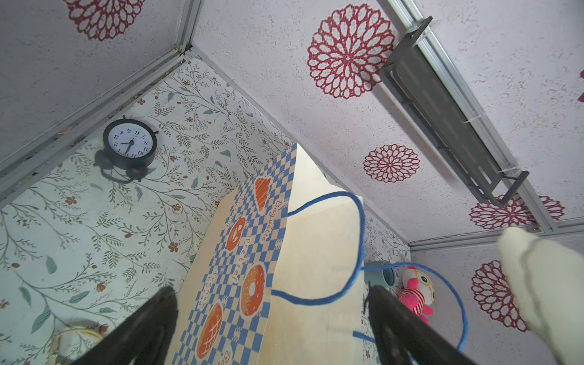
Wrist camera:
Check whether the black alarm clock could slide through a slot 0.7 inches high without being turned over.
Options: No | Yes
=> No
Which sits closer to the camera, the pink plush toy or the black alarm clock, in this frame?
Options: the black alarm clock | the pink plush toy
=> the black alarm clock
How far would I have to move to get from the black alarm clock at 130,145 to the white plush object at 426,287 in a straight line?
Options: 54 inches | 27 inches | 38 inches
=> 38 inches
